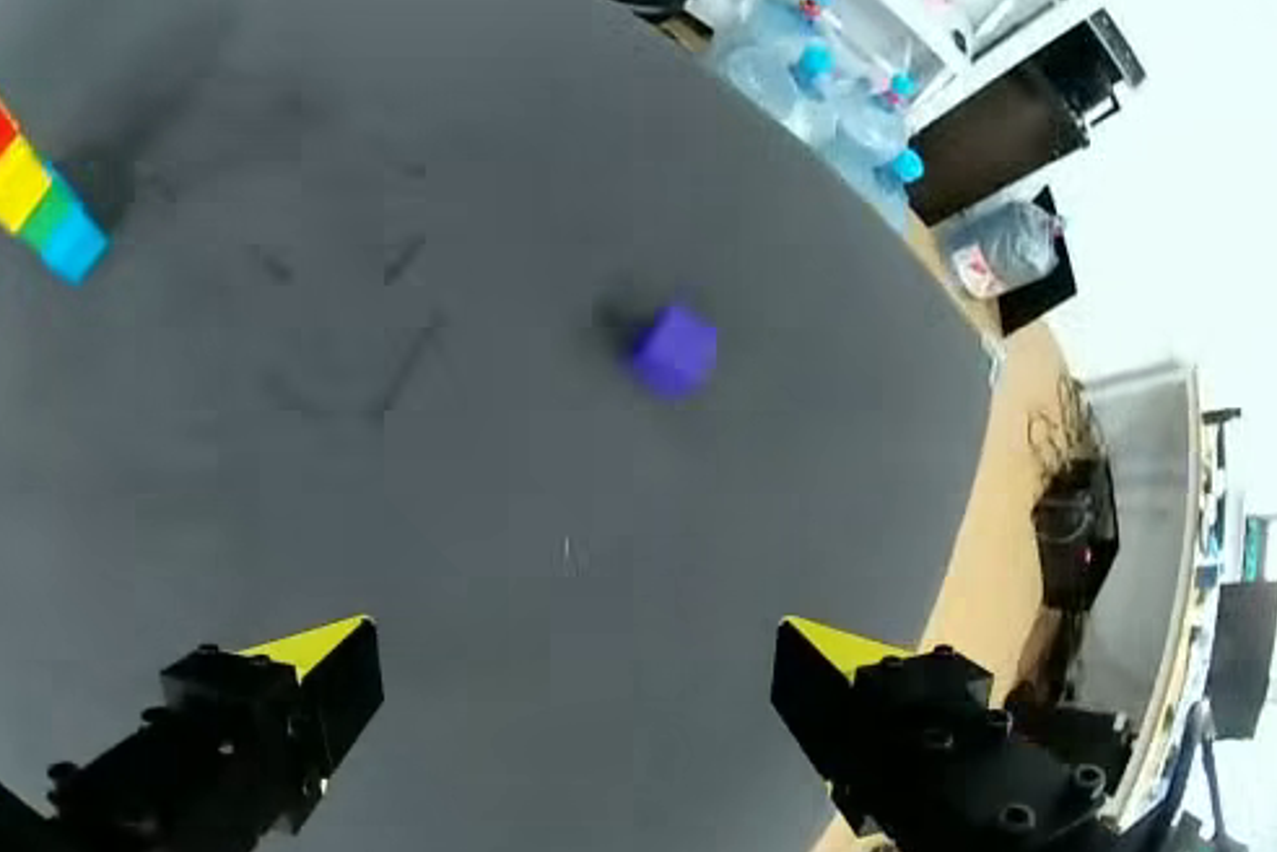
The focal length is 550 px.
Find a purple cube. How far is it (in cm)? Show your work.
Position in the image: (670, 359)
Endpoints: (652, 386), (702, 319)
Span in the image = √((702 - 652)² + (386 - 319)²) = 84 px
Actual span ≈ 4.0 cm
Distance from the camera = focal length × actual span / span in the image = 550 × 4.0 / 84 = 26.2 cm
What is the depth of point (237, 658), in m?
0.069
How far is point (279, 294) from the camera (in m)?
0.225
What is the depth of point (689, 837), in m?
0.254
